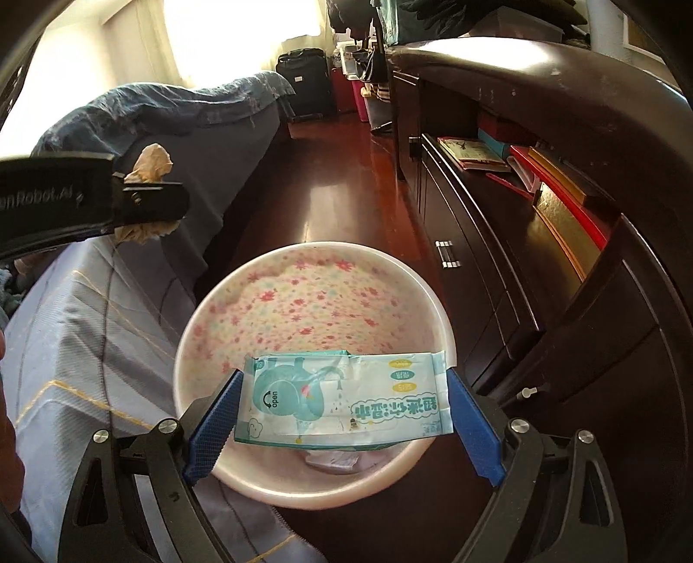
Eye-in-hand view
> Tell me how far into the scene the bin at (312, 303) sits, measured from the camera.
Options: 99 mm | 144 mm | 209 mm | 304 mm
304 mm
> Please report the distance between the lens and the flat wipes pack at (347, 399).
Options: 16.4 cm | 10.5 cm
10.5 cm
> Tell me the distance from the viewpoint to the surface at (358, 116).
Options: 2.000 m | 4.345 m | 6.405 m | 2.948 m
2.000 m
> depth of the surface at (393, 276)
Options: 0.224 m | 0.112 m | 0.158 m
0.224 m
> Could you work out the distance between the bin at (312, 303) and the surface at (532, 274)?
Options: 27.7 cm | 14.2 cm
27.7 cm
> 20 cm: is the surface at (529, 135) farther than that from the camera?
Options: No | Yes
Yes
